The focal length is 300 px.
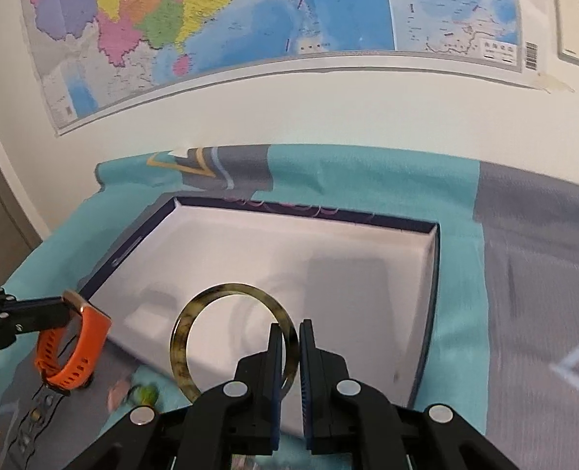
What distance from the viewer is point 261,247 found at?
287 millimetres

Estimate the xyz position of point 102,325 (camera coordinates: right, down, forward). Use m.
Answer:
(-0.105, 0.049, 0.138)

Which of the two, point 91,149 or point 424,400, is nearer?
point 424,400

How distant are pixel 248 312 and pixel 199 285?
0.204ft

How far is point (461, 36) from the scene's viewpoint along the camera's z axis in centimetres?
20.8

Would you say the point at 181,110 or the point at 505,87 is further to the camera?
the point at 181,110

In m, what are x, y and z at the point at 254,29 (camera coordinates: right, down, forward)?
(-0.039, -0.243, 0.288)

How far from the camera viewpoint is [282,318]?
121 mm

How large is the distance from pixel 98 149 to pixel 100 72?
0.644 feet

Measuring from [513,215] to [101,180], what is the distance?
0.724 m

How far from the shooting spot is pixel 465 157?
0.283 m

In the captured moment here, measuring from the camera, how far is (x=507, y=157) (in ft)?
0.847

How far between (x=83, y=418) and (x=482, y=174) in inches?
17.67

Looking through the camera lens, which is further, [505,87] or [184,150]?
[184,150]

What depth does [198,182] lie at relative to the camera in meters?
0.452

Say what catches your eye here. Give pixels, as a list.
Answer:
- mottled brown bangle (183, 334)

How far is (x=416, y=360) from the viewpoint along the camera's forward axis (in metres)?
0.159

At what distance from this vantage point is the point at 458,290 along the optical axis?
207 mm
